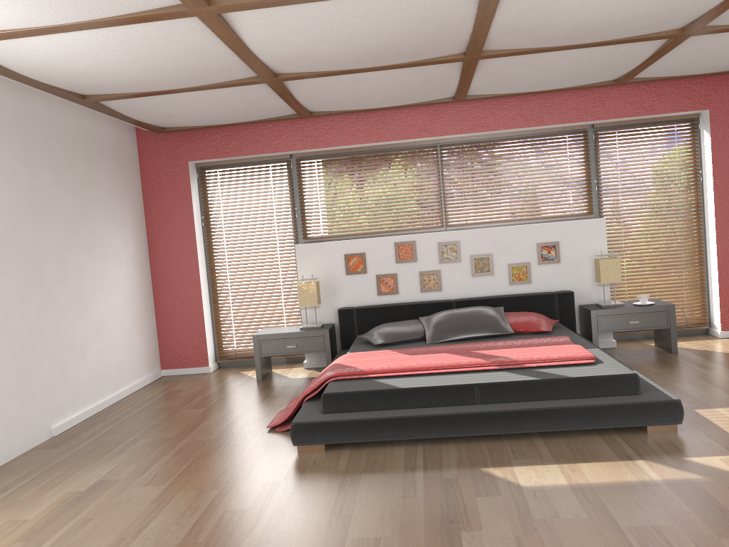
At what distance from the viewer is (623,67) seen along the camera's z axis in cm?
489

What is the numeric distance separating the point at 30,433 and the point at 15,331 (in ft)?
2.29

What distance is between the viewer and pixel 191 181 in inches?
246

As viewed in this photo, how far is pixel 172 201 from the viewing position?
624 centimetres

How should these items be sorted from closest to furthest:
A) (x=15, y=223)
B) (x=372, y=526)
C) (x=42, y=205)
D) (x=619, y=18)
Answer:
1. (x=372, y=526)
2. (x=619, y=18)
3. (x=15, y=223)
4. (x=42, y=205)

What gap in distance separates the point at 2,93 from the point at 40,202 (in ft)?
2.54

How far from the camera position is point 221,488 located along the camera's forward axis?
3.23 m

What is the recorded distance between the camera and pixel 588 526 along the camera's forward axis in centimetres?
251

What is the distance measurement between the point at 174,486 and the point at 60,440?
152 cm

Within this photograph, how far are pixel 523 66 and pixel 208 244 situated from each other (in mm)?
3536

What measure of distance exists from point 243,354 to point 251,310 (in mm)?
459

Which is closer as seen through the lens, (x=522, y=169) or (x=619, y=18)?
(x=619, y=18)

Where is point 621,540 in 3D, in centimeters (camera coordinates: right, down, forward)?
(97, 101, 238)

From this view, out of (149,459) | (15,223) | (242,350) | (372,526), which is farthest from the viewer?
(242,350)

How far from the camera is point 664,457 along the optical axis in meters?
3.14

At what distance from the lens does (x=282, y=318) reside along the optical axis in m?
6.41

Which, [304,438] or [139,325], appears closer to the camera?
[304,438]

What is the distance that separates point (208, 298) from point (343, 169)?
1.90 m

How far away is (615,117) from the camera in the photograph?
5.82 m

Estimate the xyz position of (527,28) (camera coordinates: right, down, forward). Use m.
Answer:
(0.95, -1.42, 3.67)

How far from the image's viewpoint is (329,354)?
5644 mm

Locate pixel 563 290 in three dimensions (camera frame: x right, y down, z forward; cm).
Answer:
(185, 16, 587)

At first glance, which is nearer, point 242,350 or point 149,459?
point 149,459
